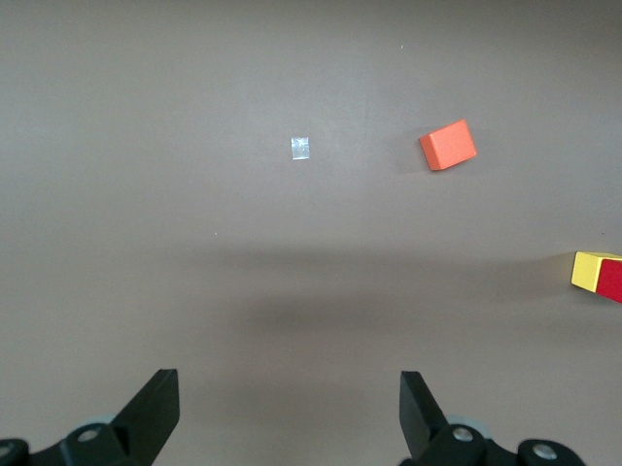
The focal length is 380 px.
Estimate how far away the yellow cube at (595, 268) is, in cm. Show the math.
Physical size ≈ 5.6 cm
Endpoints: (592, 291), (599, 252)
Size in the image = √((599 - 592)² + (291 - 252)²) = 40 px
Distance from the camera = focal length × physical size / size in the image = 380 × 5.6 / 40 = 53.2 cm
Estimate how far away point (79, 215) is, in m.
0.542
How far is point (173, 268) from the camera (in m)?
0.552
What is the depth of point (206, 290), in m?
0.557
